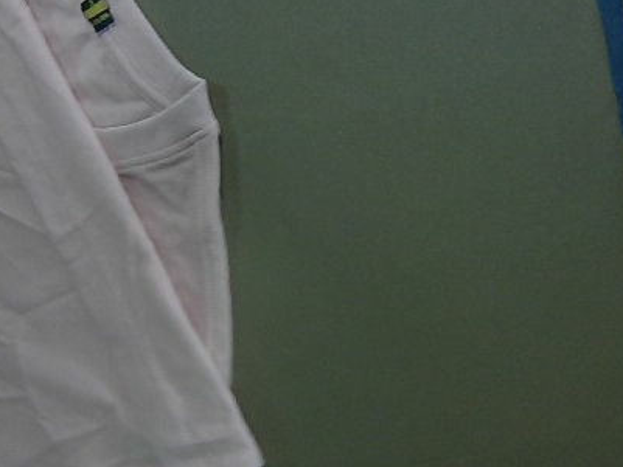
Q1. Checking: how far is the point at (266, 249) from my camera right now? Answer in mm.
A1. 328 millimeters

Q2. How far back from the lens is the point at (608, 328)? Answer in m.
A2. 0.293 meters

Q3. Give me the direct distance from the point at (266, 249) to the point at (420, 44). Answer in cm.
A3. 11.3 centimeters

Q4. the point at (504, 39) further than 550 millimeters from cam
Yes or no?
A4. No

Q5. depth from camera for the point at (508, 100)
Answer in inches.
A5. 11.6 inches

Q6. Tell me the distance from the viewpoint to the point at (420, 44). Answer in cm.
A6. 30.2 centimeters

